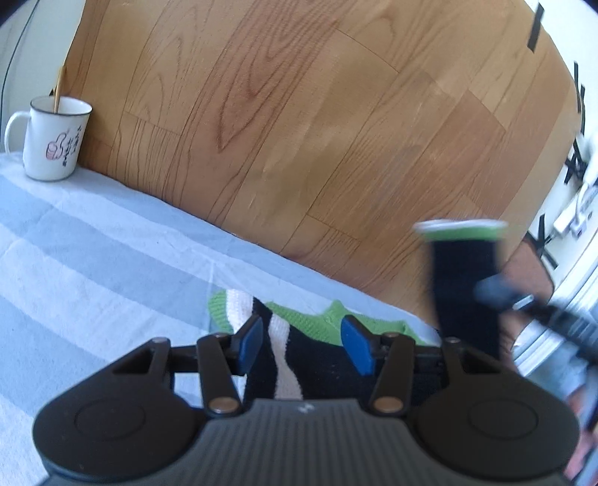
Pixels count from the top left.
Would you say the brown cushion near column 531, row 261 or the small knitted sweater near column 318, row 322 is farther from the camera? The brown cushion
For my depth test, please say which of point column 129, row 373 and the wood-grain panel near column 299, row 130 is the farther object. The wood-grain panel near column 299, row 130
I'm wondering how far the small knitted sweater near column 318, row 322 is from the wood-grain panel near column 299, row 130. Approx. 208 millimeters
